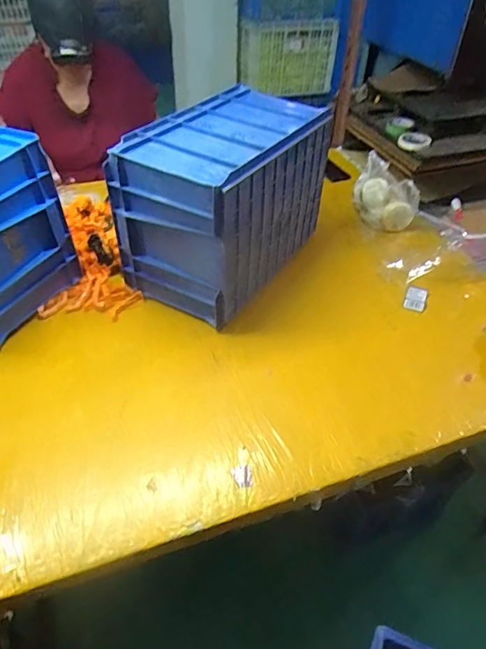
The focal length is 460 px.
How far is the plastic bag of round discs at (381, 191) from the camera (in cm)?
133.8
